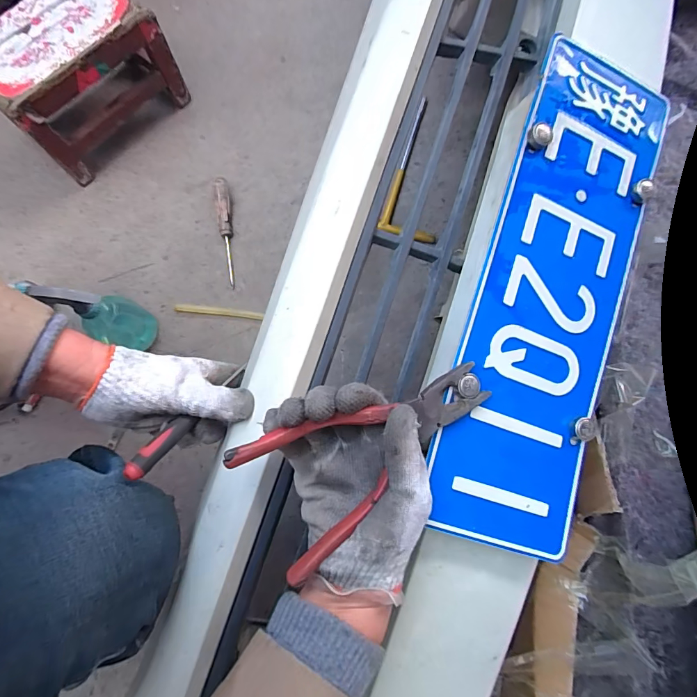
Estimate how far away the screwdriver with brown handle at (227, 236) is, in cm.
70.7
